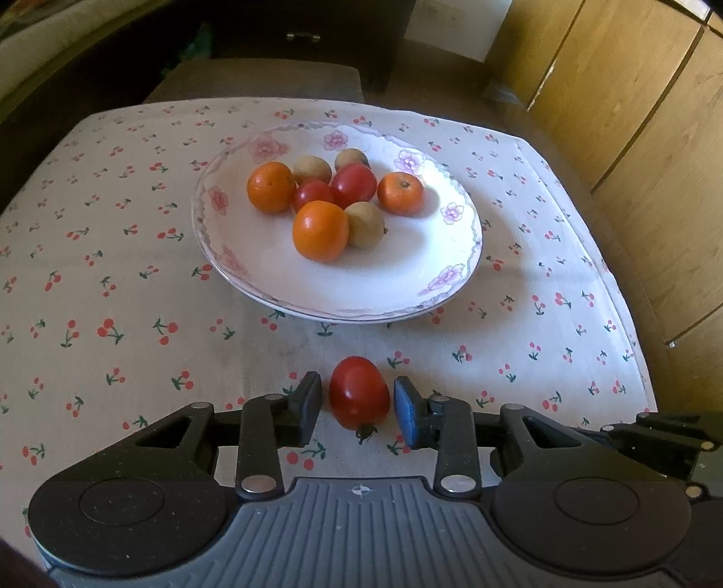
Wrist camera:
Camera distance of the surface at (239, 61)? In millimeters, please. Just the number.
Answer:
370
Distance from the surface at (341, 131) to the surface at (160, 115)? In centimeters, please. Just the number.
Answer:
20.7
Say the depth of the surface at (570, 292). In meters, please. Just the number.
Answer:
0.248
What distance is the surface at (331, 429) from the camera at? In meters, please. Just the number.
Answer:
0.162
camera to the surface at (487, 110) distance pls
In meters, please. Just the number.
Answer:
1.045
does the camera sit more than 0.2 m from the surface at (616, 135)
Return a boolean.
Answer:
true
